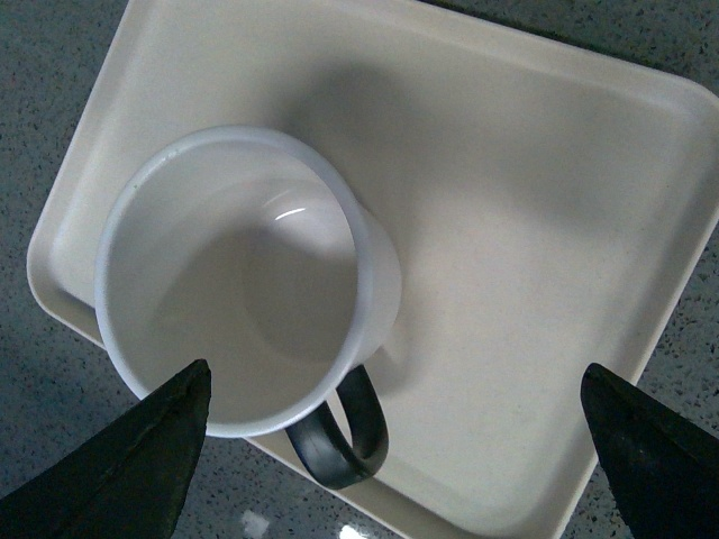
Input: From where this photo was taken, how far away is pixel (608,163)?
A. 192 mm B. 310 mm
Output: A.
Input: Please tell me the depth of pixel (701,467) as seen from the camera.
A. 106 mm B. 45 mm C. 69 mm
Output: C.
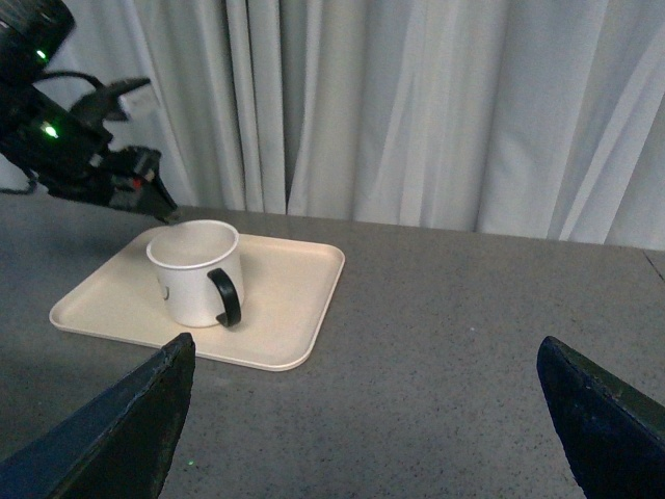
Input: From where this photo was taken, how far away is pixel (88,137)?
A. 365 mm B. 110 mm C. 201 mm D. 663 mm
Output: A.
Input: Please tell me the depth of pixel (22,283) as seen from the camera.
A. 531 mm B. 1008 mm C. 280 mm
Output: A.
